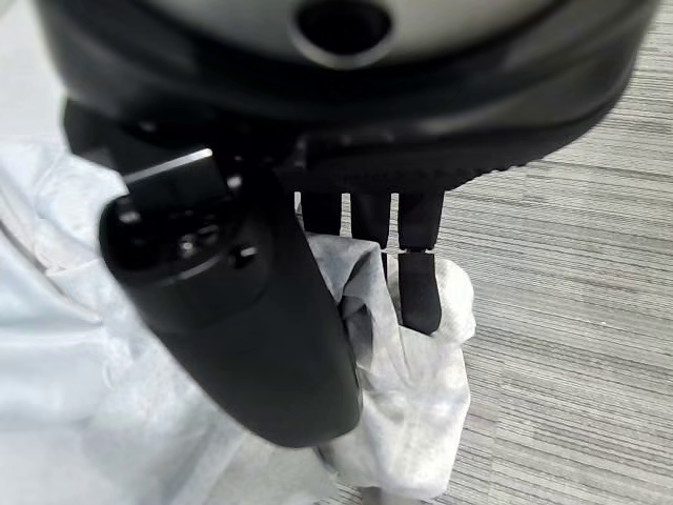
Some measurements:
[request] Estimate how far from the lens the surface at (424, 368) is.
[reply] 11.5cm
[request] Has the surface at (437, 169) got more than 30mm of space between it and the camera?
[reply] yes
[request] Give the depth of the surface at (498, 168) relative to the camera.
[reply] 6.5cm
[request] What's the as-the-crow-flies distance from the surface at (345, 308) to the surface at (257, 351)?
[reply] 4.2cm
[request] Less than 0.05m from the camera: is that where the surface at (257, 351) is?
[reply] no
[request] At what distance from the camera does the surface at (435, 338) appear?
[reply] 11.8cm
